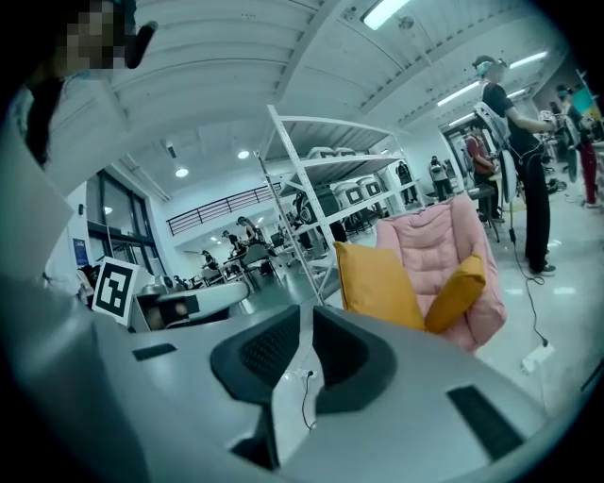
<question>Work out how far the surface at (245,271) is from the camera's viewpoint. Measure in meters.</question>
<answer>2.54 m.</answer>
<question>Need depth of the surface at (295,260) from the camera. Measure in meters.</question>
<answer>3.64 m.</answer>
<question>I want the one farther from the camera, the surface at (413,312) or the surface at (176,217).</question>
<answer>The surface at (176,217).</answer>
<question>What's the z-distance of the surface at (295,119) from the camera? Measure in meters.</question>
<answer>0.92 m.</answer>
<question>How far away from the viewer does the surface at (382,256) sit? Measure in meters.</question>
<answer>0.66 m.</answer>
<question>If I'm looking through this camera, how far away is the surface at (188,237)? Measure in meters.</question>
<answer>4.73 m.</answer>
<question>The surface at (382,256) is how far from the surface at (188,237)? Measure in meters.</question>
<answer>6.52 m.</answer>
